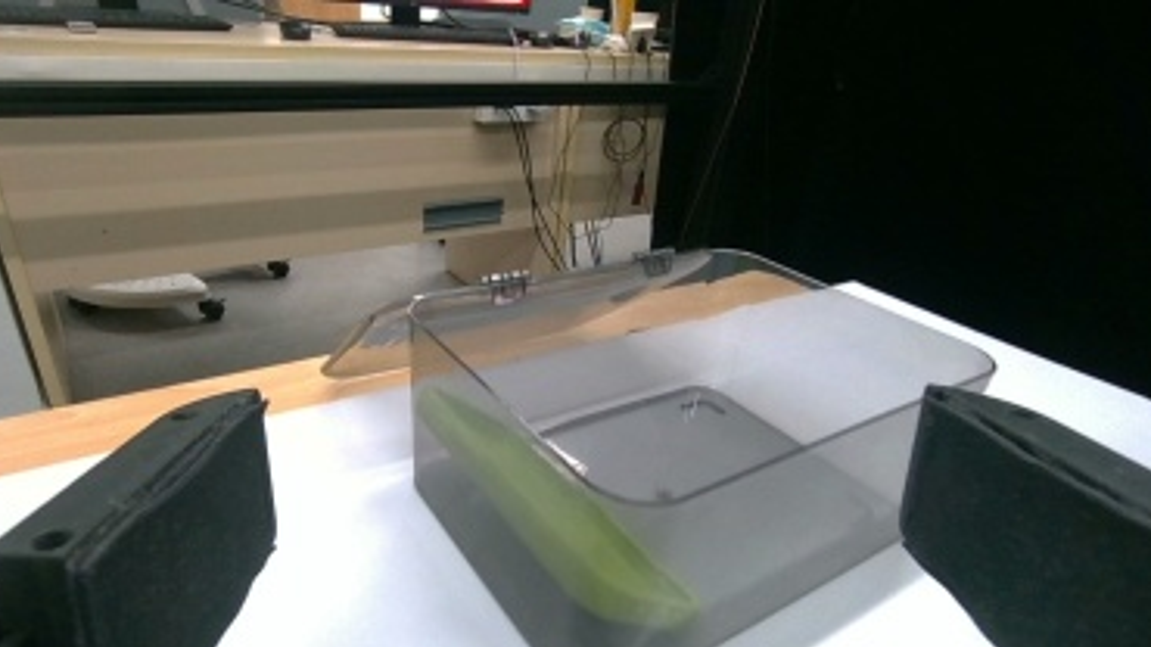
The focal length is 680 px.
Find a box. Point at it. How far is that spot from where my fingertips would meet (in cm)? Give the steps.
Where the fingertips would meet: pixel (572, 417), depth ≈ 11.4 cm
Box: pixel (667, 399), depth ≈ 44.7 cm
Ahead = object depth - fingertip depth = 44.7 - 11.4 = 33.3 cm
Right of the fingertips ≈ 9.1 cm
Down from the fingertips ≈ 1.0 cm
Total distance = √(ahead² + right² + down²) = √(33.3² + 9.1² + 1.0²) = 34.5 cm
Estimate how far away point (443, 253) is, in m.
2.409
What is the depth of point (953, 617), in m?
0.299
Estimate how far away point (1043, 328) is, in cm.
111.1
